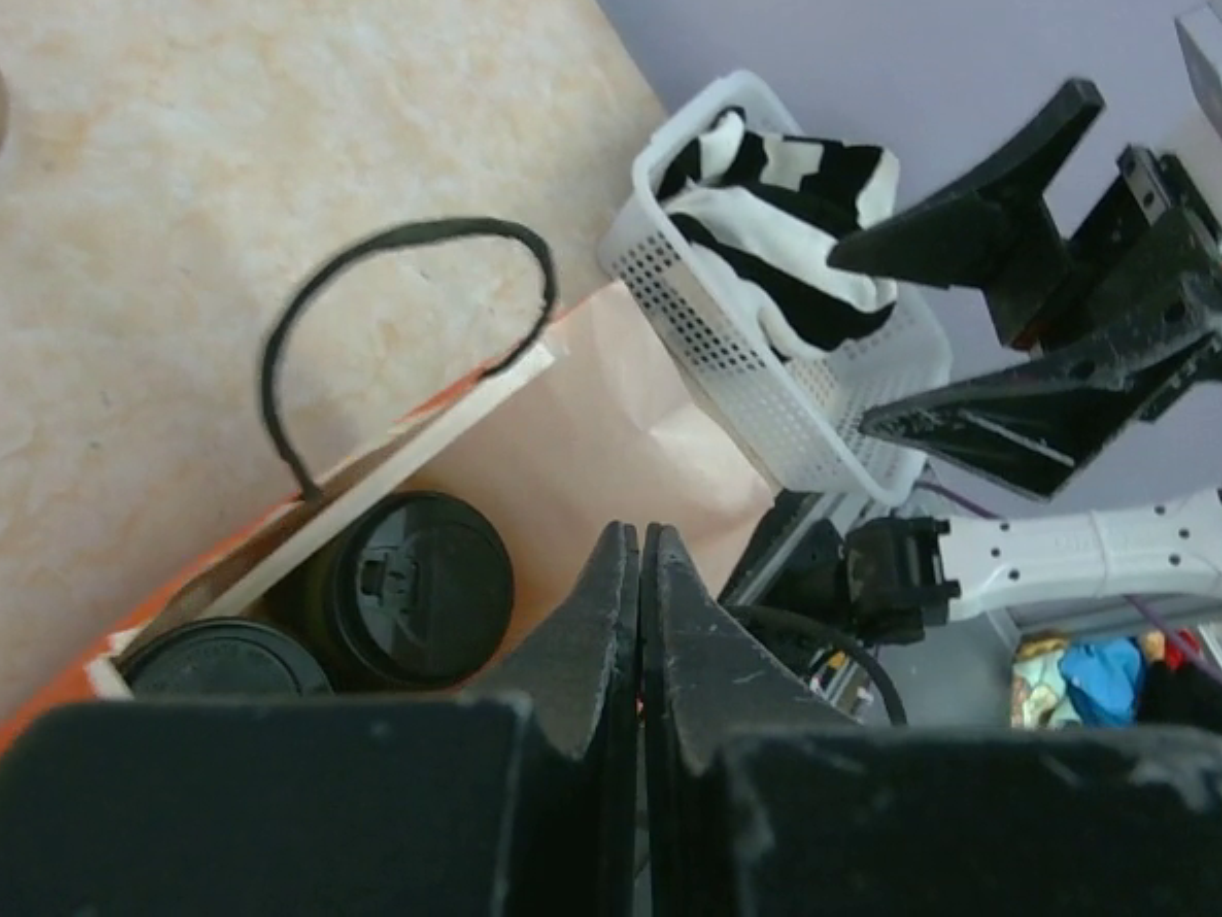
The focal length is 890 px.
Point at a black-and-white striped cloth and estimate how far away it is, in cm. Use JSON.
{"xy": [763, 194], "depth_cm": 72.0}
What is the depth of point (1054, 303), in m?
0.371
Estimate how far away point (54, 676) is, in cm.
39.6
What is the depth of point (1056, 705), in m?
0.924
